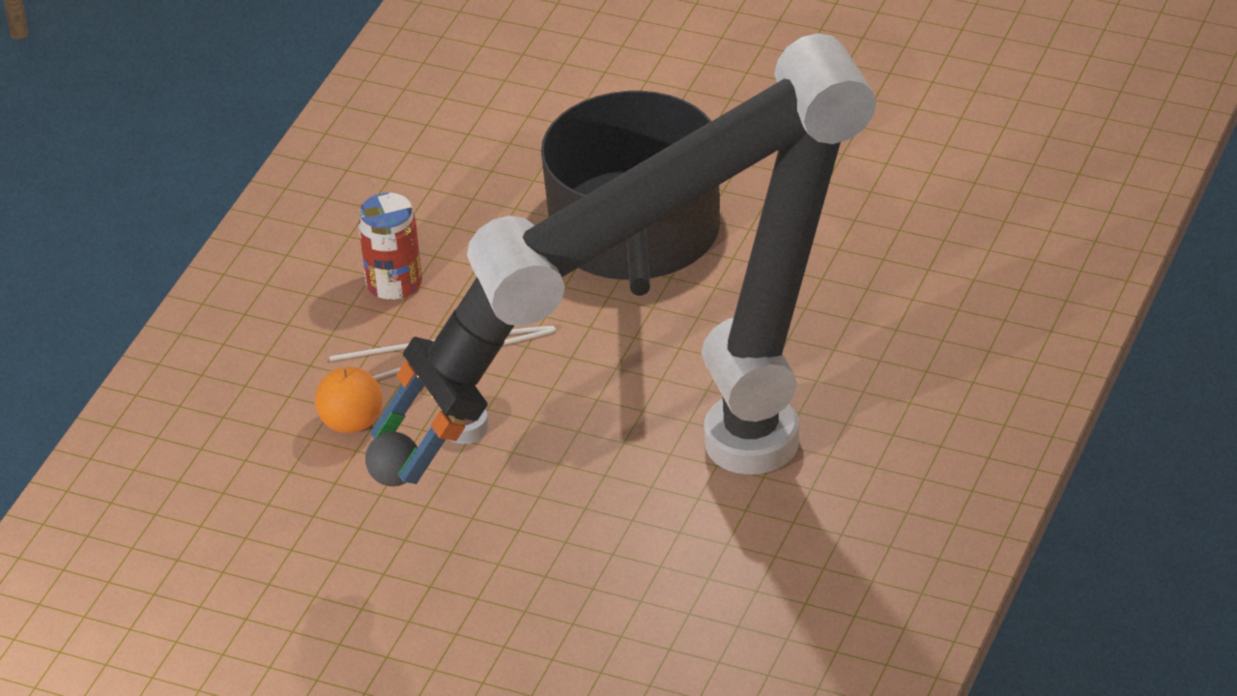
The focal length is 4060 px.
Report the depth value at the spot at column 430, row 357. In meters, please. 4.12
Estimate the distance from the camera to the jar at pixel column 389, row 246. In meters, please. 4.49
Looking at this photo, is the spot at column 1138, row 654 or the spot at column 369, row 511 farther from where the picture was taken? spot at column 1138, row 654
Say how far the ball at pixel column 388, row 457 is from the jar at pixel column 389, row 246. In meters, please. 0.41
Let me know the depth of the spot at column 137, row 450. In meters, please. 4.39
